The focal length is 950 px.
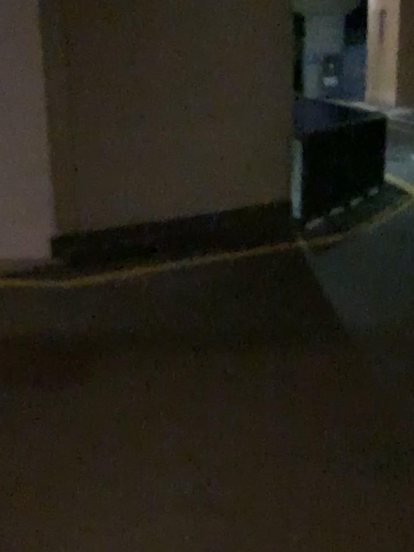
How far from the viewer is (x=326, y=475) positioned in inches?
142

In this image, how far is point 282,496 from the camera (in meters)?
3.42

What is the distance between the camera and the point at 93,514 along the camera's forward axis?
3.29 meters

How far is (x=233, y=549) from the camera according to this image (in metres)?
3.02

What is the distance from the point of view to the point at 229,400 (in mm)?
4467

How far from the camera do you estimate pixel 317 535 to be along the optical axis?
3103 millimetres

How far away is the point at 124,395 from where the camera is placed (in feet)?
14.9
